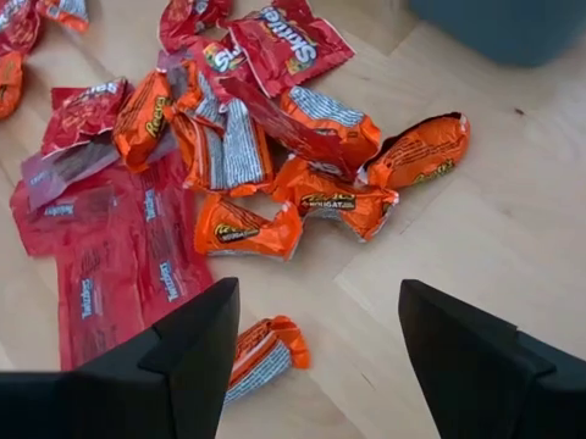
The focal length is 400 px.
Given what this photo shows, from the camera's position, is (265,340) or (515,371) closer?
(515,371)

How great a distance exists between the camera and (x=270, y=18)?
11.18 inches

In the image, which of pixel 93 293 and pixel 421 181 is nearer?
pixel 421 181

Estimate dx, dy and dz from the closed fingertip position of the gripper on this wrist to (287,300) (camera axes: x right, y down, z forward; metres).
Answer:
(-0.011, 0.029, 0.123)

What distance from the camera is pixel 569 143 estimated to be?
0.750 feet

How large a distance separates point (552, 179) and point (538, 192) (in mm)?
11

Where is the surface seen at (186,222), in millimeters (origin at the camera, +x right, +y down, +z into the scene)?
(-69, 2, 255)

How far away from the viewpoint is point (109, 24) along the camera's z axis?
0.347m

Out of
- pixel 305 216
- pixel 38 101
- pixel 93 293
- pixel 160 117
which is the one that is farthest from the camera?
pixel 38 101

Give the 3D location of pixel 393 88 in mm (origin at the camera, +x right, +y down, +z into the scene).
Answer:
(67, -88, 265)

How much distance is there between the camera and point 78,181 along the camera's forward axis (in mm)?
284

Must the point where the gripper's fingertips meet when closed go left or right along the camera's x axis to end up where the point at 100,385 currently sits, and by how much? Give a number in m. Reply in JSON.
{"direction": "left", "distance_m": 0.027}

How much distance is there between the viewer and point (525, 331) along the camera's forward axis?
20.2 cm

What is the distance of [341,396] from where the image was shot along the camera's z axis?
0.210m

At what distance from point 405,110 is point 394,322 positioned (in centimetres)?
13.5

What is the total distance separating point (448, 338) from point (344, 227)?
0.527 ft

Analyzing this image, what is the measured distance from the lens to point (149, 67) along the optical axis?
1.048 ft

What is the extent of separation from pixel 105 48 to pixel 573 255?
376 mm

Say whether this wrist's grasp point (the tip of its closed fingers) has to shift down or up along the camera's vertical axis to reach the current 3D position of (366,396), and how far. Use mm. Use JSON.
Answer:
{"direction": "down", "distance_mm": 74}

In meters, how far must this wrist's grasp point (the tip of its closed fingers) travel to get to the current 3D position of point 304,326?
0.124

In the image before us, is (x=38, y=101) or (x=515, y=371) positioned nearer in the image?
(x=515, y=371)

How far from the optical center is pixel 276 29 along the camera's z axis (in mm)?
279

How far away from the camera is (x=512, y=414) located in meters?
0.063

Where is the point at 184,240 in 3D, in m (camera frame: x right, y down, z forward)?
(-0.069, 0.014, 0.251)

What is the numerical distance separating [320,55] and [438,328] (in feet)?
0.785

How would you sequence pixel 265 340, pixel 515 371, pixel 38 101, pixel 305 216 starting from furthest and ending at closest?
pixel 38 101, pixel 305 216, pixel 265 340, pixel 515 371
